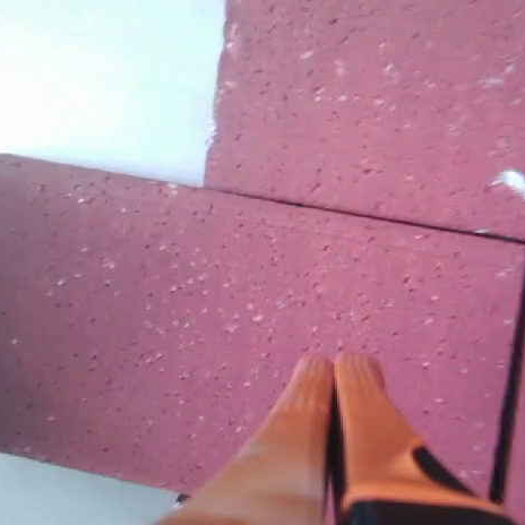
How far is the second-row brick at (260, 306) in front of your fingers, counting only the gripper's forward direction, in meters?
The second-row brick at (260, 306) is 0.088 meters ahead.
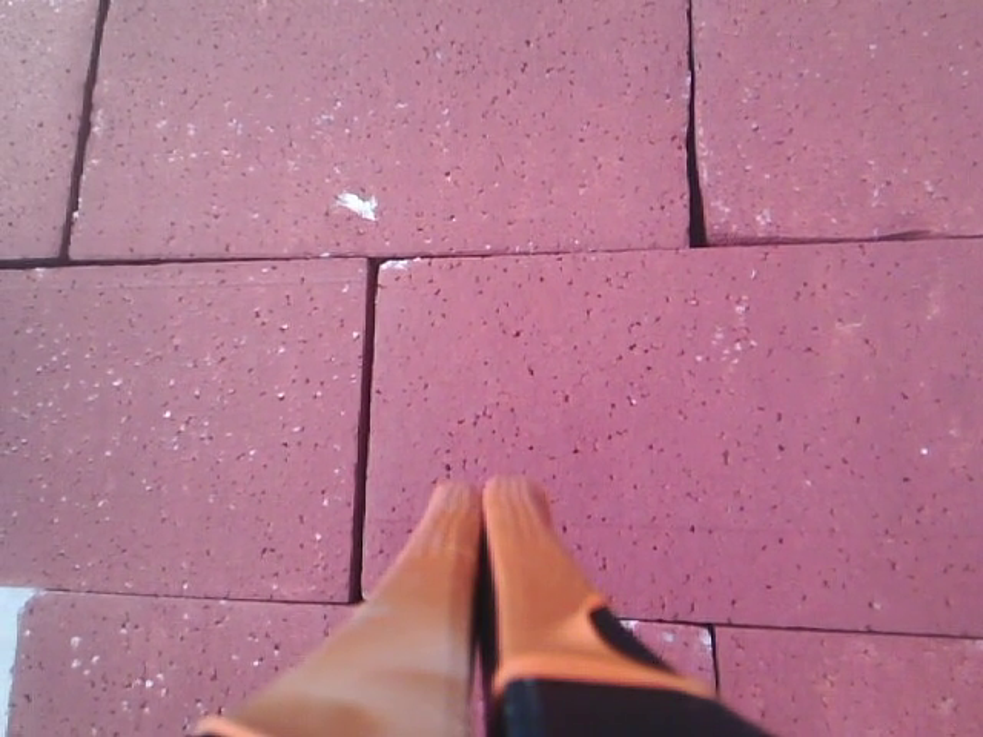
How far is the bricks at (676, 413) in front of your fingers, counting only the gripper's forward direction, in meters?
The bricks at (676, 413) is 0.117 meters ahead.
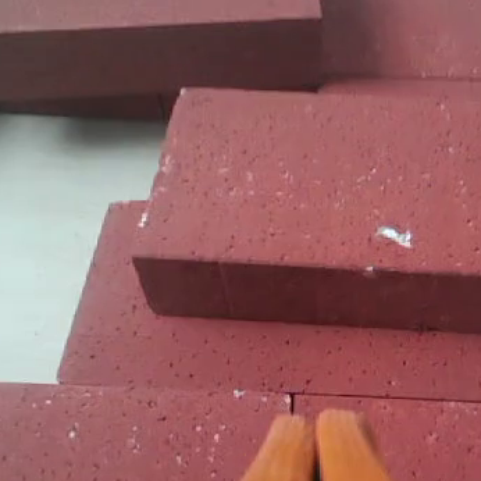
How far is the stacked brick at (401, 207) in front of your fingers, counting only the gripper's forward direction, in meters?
The stacked brick at (401, 207) is 0.209 meters ahead.
